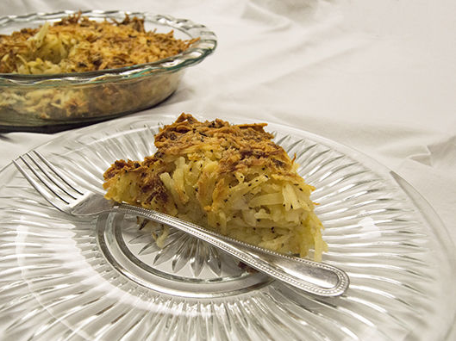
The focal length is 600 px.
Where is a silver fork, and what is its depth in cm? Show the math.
Location: (235, 248)
Endpoints: (13, 160), (346, 287)
Size in pixels = sqrt((346 - 13)^2 + (287 - 160)^2) = 356 px
True size: about 17.9 cm
Distance from the camera = focal length * true size / size in pixels = 600 * 17.9 / 356 = 30.2 cm
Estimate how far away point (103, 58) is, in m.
0.491
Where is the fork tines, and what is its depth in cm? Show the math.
Location: (47, 179)
Endpoints: (20, 156), (74, 201)
Size in pixels = sqrt((74 - 20)^2 + (201 - 156)^2) = 70 px
True size: about 4.0 cm
Distance from the camera = focal length * true size / size in pixels = 600 * 4.0 / 70 = 34.3 cm
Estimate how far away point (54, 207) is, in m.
0.325
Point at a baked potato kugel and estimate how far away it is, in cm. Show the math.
Location: (224, 184)
Endpoints: (115, 162), (321, 222)
Size in pixels = sqrt((321 - 115)^2 + (222 - 162)^2) = 215 px
True size: about 11.3 cm
Distance from the camera = focal length * true size / size in pixels = 600 * 11.3 / 215 = 31.5 cm
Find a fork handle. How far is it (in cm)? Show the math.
Location: (259, 257)
Endpoints: (115, 205), (345, 289)
Size in pixels = sqrt((345 - 115)^2 + (289 - 205)^2) = 245 px
True size: about 11.4 cm
Distance from the camera = focal length * true size / size in pixels = 600 * 11.4 / 245 = 27.9 cm
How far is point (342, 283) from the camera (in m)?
0.268
